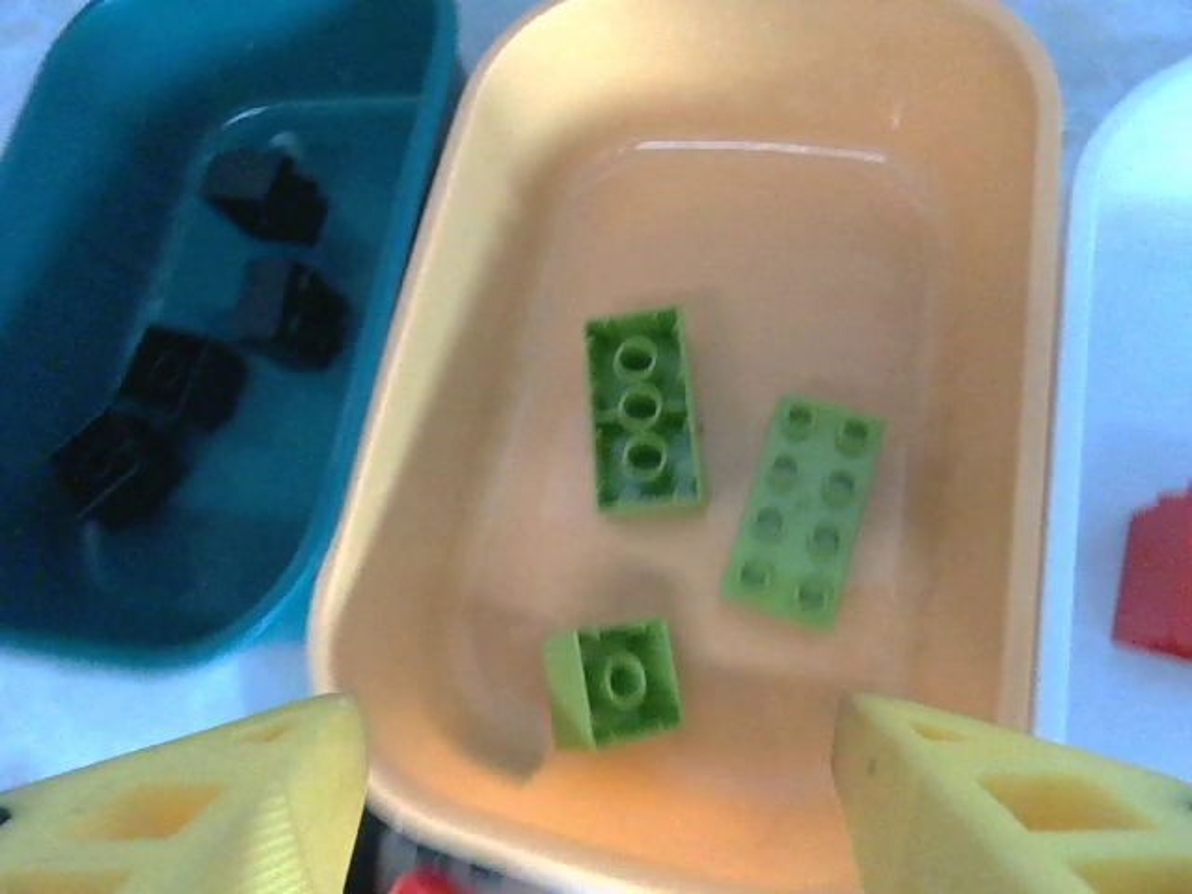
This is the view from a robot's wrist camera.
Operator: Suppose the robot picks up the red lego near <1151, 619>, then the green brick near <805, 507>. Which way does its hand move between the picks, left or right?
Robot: left
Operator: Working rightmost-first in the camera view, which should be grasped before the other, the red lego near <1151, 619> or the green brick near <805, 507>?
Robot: the red lego
